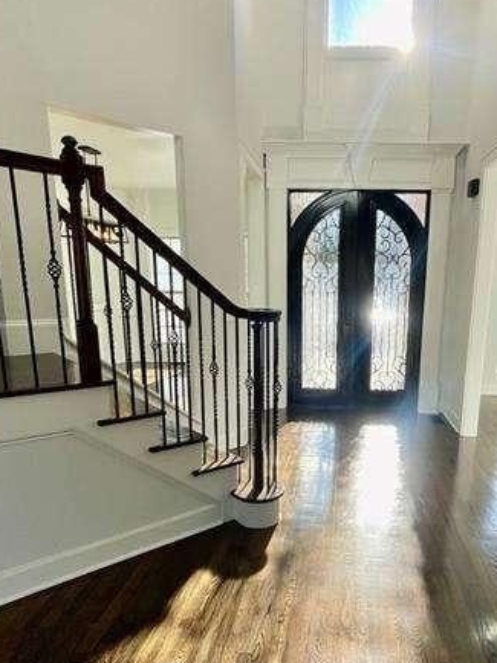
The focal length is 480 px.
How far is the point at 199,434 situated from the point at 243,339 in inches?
62.5

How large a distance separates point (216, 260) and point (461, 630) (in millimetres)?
3043

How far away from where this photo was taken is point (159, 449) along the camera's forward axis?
2.51 meters

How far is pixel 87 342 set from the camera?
7.78ft

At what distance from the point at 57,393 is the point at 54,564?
0.82 m

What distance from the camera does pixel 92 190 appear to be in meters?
2.38

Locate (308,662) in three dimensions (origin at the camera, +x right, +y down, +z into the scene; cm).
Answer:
(23, 127, 166)

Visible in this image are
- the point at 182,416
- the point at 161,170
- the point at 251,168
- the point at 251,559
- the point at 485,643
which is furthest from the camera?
the point at 161,170

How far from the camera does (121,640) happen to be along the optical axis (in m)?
1.87

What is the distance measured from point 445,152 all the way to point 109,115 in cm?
306

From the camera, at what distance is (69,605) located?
6.95 feet

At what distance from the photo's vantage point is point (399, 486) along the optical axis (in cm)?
316

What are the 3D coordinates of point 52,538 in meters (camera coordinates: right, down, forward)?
(-0.90, 0.99, 2.29)

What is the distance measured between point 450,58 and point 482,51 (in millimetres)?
571

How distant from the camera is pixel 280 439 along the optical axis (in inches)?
170

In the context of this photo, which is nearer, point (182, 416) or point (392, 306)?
point (182, 416)

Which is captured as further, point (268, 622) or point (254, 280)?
point (254, 280)

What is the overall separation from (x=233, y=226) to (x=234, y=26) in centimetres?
146

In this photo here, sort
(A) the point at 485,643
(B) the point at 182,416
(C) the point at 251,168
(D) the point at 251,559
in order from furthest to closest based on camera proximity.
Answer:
(C) the point at 251,168
(B) the point at 182,416
(D) the point at 251,559
(A) the point at 485,643

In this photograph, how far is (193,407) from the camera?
3.86 metres

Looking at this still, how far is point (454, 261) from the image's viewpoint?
15.5ft

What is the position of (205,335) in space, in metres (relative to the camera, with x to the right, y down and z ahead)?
(-0.33, 0.06, 4.15)

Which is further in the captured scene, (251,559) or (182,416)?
(182,416)
